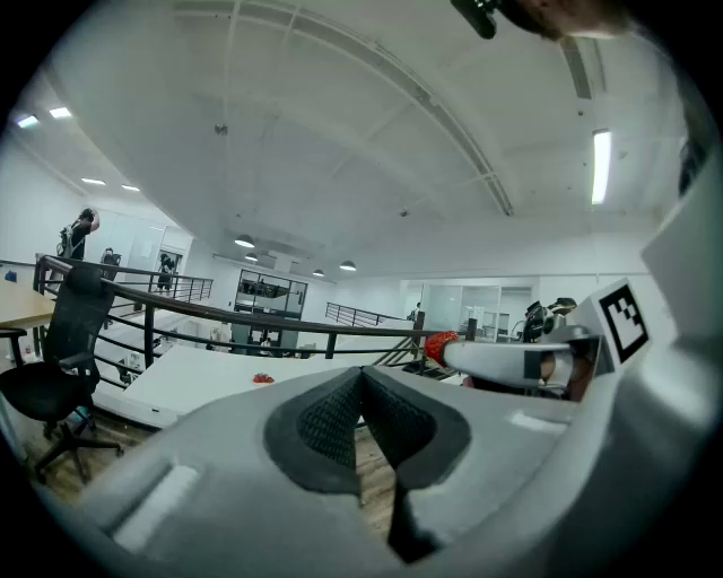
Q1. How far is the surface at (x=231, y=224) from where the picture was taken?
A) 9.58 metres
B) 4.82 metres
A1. B

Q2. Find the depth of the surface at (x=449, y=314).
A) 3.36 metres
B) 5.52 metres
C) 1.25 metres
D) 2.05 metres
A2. B

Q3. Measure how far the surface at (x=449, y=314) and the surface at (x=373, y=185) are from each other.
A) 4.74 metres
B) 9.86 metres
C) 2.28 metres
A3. A

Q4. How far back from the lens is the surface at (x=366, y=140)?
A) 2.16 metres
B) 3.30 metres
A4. A

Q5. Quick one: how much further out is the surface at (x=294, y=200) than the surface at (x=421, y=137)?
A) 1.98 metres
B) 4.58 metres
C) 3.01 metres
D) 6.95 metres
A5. A

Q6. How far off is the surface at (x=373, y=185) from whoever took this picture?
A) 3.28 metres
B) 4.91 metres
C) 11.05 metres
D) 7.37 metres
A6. A

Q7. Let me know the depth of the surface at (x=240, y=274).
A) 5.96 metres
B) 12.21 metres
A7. A

